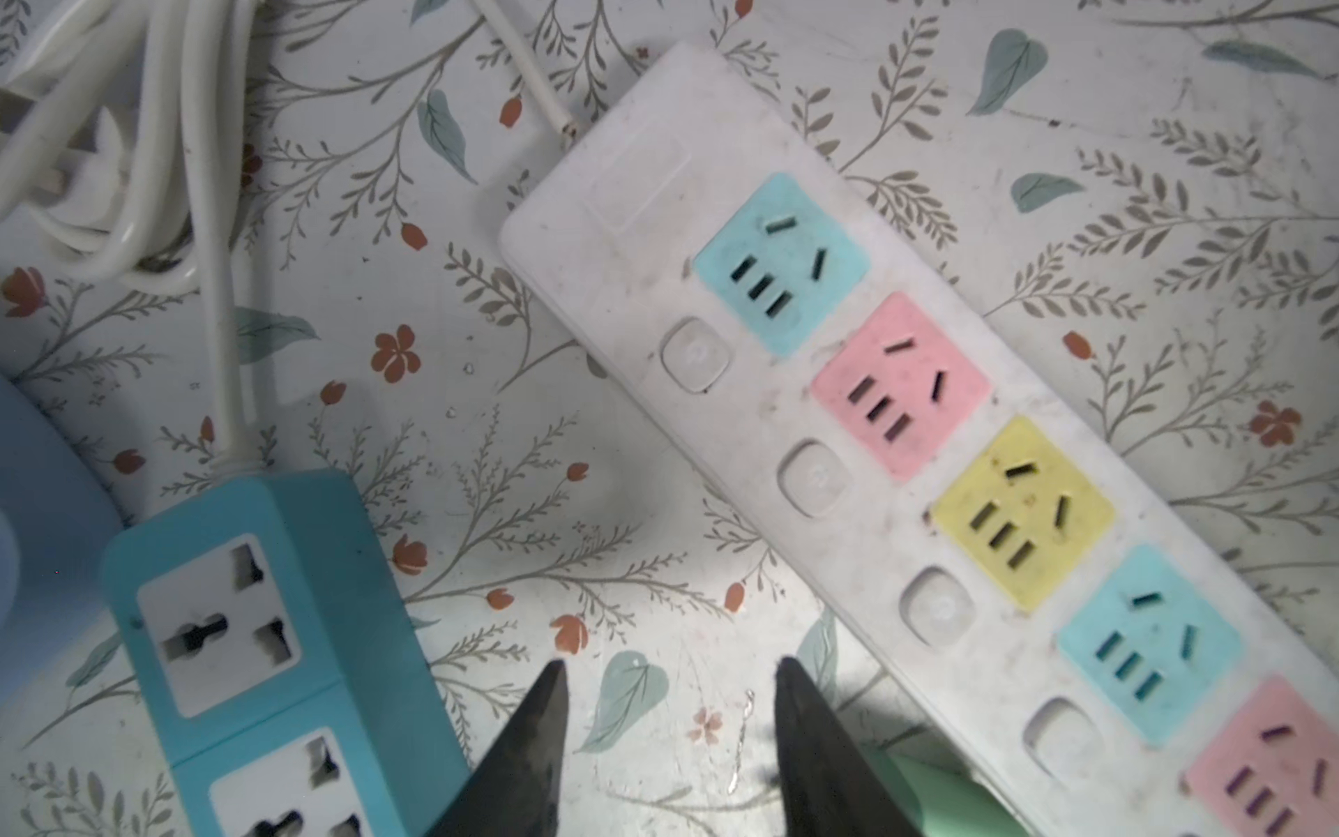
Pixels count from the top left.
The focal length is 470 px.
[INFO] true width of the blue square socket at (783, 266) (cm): 3.4
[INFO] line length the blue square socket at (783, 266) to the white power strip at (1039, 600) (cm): 10.0
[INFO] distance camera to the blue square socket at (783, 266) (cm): 12.1
